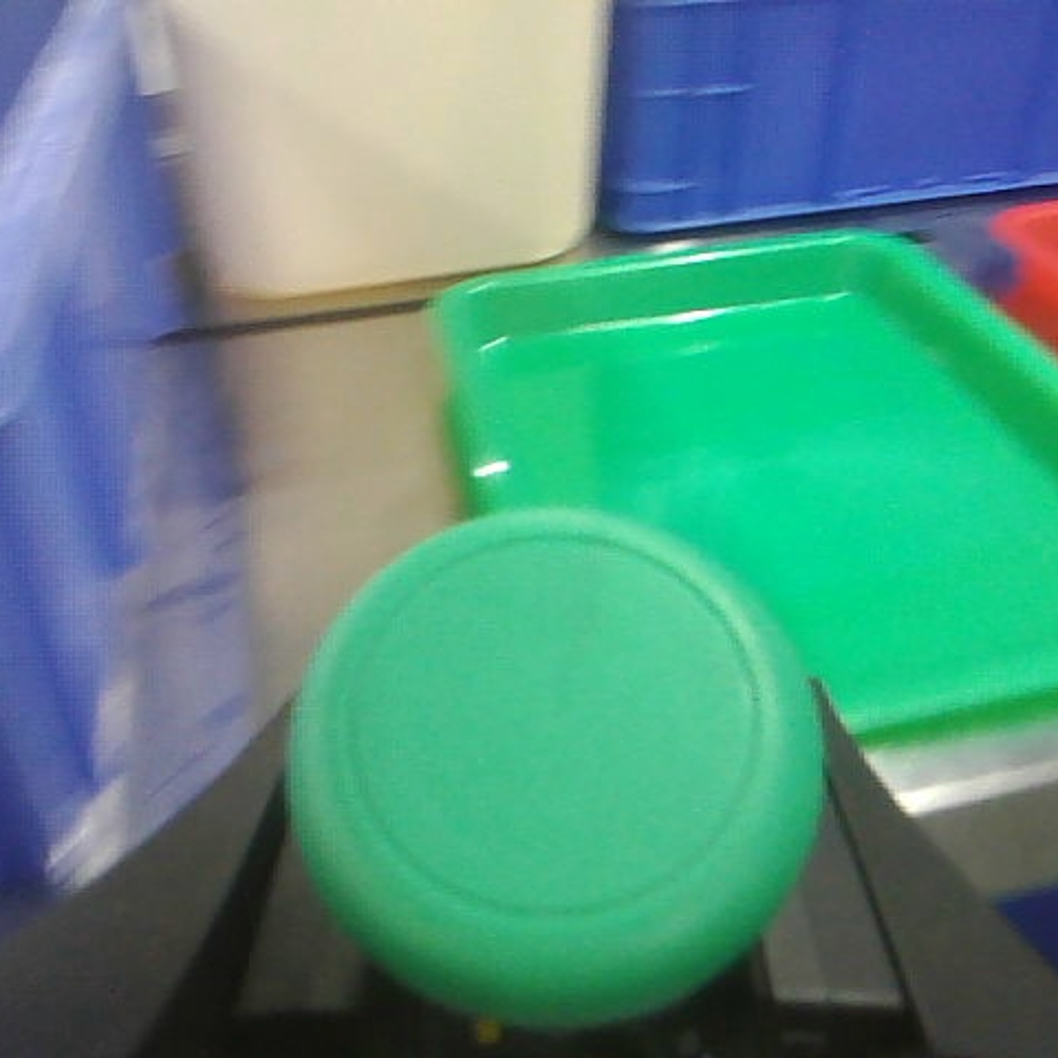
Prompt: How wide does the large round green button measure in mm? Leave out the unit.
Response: 37

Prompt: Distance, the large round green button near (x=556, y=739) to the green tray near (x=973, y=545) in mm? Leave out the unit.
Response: 389

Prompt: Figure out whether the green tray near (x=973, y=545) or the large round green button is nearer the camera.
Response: large round green button

